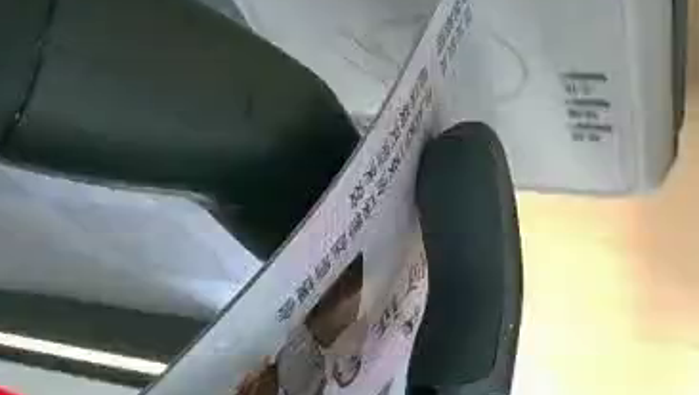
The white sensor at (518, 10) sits 14.8 centimeters from the camera.
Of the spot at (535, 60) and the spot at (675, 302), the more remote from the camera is the spot at (675, 302).
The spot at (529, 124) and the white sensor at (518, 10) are 3.4 centimeters apart.
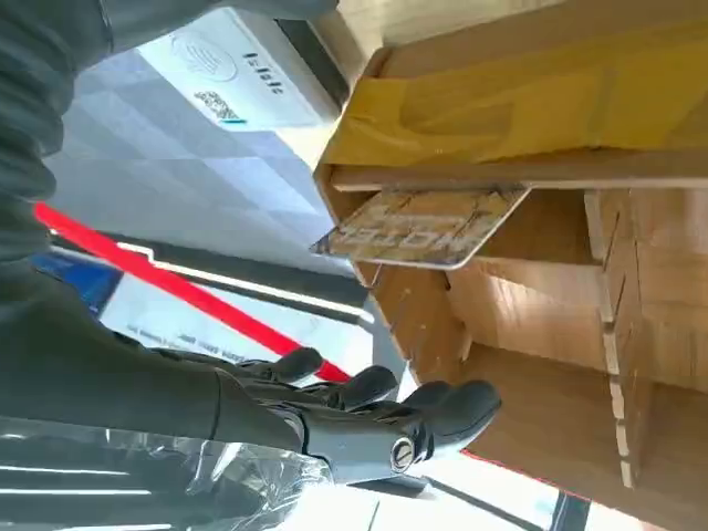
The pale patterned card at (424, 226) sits 13.5 centimeters from the camera.
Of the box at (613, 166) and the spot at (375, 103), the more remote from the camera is the spot at (375, 103).
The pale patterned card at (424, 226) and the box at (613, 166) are 5.1 centimeters apart.
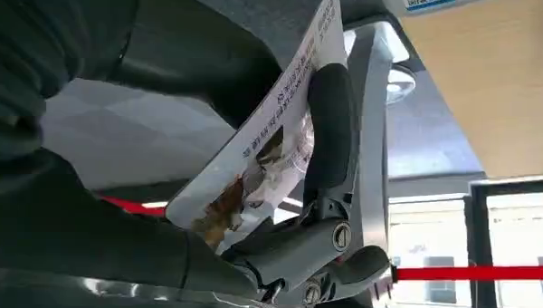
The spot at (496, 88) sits 29.6 centimeters from the camera.
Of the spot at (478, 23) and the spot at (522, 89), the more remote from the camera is the spot at (522, 89).
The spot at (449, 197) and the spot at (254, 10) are 235.0 centimeters apart.
